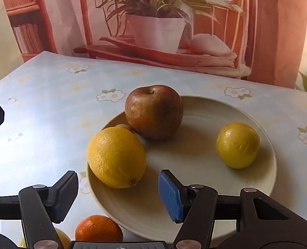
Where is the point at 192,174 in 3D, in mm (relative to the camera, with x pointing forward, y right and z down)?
(251, 42, 52)

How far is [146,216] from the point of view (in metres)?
0.215

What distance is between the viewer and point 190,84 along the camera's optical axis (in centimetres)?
39.7

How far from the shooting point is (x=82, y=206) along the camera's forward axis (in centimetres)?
23.1

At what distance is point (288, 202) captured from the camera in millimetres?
214

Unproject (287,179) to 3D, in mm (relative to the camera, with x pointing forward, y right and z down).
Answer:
(236, 150, 60)

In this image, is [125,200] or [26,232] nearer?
[26,232]

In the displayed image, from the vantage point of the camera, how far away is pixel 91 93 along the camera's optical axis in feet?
1.282

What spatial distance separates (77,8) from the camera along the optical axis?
0.552 metres

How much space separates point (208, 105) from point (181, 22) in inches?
9.93

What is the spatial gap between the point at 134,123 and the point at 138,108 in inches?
0.71

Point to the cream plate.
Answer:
[253,184]

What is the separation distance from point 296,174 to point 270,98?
0.151 meters

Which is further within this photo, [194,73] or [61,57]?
[61,57]

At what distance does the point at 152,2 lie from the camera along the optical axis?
47.2cm

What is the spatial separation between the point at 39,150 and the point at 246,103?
0.983ft

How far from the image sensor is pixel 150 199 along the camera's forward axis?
0.757ft

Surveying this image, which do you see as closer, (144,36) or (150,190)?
(150,190)
